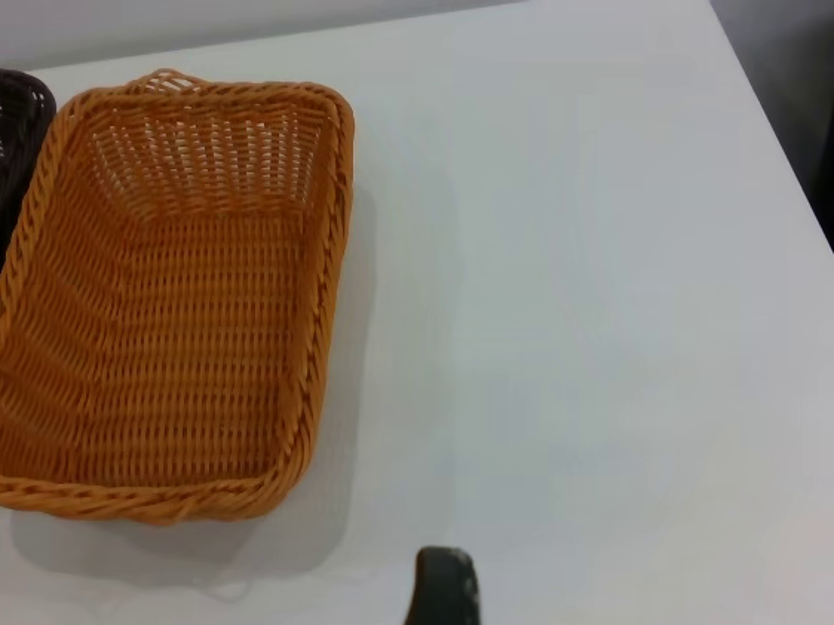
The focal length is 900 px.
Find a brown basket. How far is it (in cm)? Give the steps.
Location: (143, 385)
Opposite edges: (3, 273), (331, 321)
Size in pixels = sqrt((331 - 3)**2 + (321 - 273)**2) = 331 px
Actual size ~ 19.6 cm
Depth = focal length * actual size / size in pixels = 900 * 19.6 / 331 = 53.3 cm
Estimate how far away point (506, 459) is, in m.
0.51
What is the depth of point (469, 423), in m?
0.53
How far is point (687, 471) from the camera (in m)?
0.49
